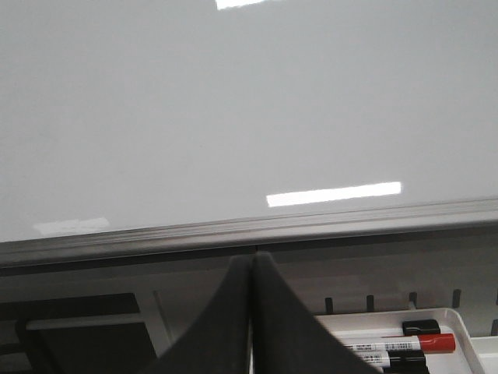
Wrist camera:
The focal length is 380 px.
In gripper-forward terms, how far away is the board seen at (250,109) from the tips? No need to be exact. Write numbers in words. Two hundred ten millimetres.
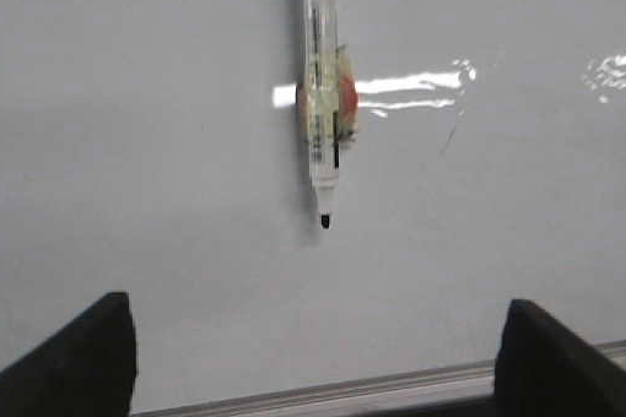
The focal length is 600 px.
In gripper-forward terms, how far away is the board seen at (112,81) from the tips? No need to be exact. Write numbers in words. One hundred ninety-one millimetres.
